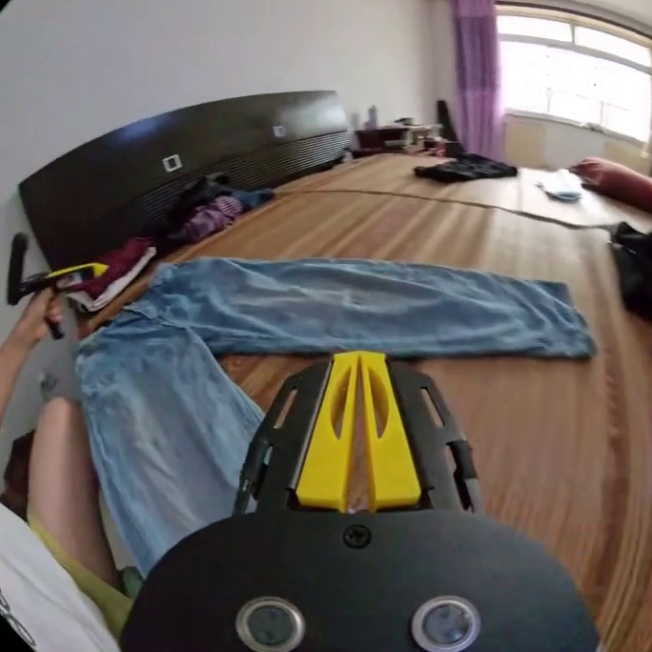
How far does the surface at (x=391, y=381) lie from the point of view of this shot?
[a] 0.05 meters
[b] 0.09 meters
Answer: b
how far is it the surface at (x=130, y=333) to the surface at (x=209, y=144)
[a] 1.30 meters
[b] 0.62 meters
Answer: a
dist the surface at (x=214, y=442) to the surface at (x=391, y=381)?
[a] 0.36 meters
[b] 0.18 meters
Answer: a
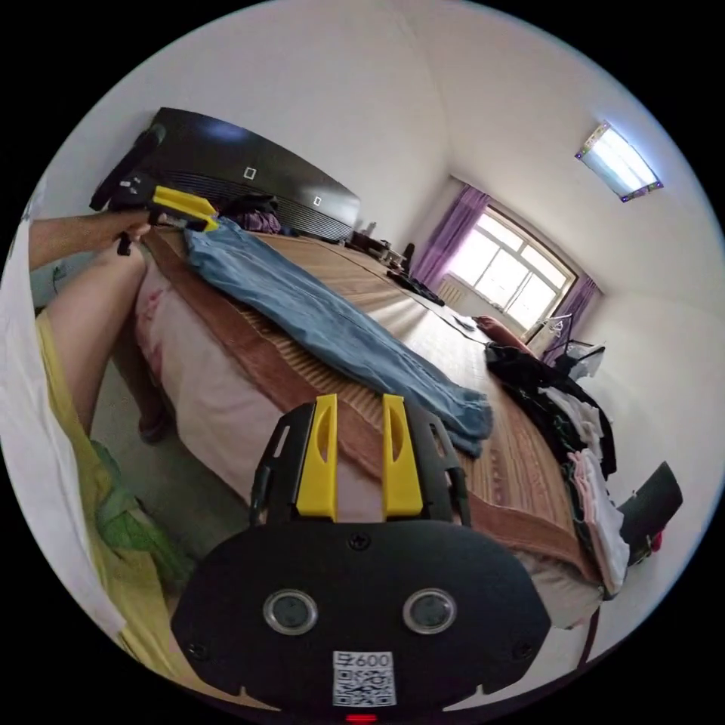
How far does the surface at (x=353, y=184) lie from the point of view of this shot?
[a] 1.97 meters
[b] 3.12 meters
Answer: a
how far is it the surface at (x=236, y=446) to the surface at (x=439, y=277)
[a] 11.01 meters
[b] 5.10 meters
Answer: b
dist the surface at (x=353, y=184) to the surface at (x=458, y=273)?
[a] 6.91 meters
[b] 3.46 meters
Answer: b
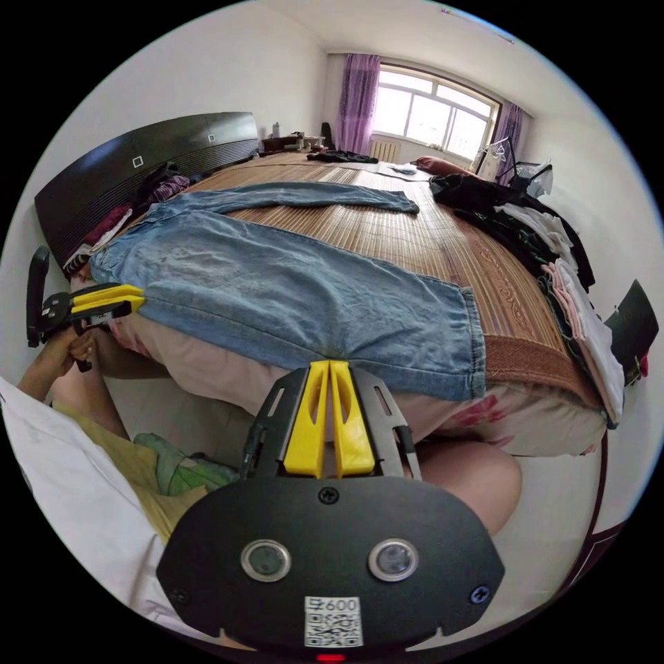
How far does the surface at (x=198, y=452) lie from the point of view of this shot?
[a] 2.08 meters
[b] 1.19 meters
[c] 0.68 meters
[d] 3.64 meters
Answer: c
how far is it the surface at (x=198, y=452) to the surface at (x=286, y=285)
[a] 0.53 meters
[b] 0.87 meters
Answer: b
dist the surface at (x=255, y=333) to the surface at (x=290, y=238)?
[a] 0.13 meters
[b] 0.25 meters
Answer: b
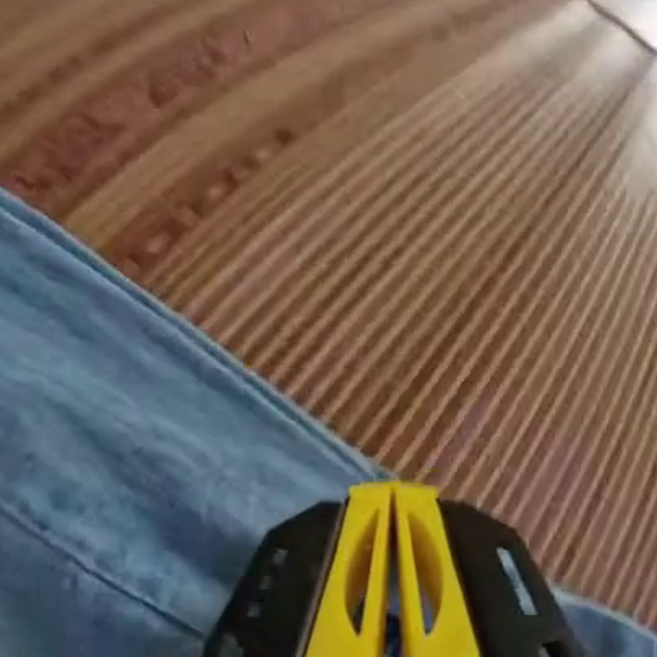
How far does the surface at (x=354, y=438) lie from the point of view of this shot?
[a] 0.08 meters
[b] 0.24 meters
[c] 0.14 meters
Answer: b
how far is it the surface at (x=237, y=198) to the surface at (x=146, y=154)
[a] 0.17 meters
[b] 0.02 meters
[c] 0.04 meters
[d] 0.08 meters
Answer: d
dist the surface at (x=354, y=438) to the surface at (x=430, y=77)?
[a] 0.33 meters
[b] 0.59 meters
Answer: a
